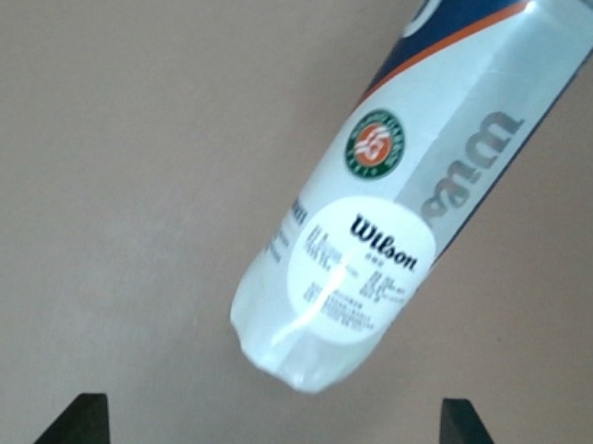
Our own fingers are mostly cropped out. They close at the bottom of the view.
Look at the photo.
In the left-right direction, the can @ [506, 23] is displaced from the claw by 85 mm to the right.
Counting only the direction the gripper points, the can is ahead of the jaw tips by 60 mm.
